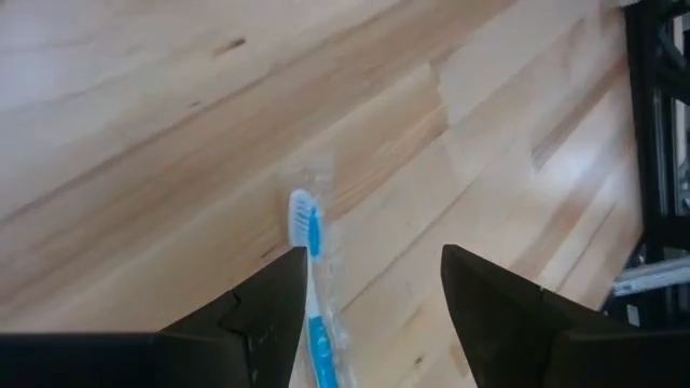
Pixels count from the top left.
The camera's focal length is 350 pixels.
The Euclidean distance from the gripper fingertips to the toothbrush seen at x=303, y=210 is 6 cm.
